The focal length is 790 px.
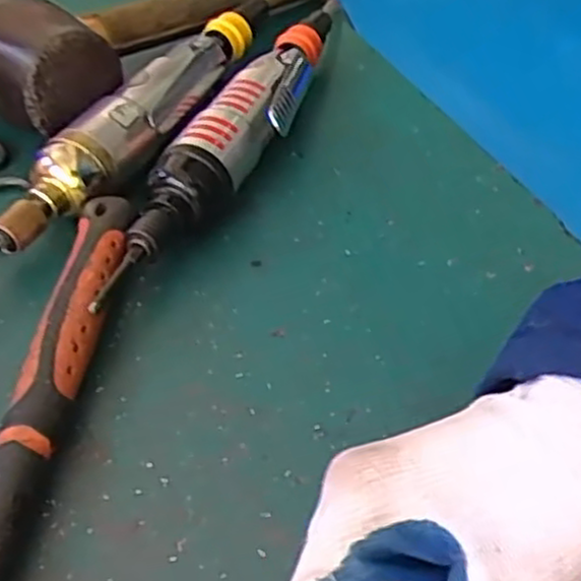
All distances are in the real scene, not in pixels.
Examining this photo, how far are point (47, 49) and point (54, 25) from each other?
0.048 ft

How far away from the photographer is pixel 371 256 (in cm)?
40.0

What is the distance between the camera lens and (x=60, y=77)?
413 millimetres

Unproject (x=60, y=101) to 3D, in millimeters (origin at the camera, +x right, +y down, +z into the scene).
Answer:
(-120, -99, 421)

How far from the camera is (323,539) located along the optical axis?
0.209 m

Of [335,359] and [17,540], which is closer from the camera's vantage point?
[17,540]

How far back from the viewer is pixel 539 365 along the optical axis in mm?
229

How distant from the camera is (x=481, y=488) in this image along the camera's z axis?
20.2 cm

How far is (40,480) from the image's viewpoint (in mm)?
289

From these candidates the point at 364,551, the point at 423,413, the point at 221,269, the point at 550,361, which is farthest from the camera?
the point at 221,269

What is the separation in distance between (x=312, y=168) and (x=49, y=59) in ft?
0.490

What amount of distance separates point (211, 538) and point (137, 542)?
2.6 cm

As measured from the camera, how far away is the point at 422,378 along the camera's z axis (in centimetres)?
34.1

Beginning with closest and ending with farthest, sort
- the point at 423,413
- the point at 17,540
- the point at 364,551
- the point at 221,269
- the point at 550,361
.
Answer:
the point at 364,551 < the point at 550,361 < the point at 17,540 < the point at 423,413 < the point at 221,269

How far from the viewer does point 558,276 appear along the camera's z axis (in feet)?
1.272

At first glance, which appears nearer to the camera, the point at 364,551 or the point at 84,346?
the point at 364,551

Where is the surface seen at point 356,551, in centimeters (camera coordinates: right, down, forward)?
(1.7, 6.7, 20.3)

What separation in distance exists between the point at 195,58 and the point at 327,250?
0.149 meters

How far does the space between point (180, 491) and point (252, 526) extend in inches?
1.23

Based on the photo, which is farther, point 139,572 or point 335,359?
point 335,359

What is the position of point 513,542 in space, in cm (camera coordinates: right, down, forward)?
(5.6, 6.3, 19.5)

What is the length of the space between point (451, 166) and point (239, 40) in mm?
156

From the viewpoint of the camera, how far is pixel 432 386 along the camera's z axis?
1.105 ft
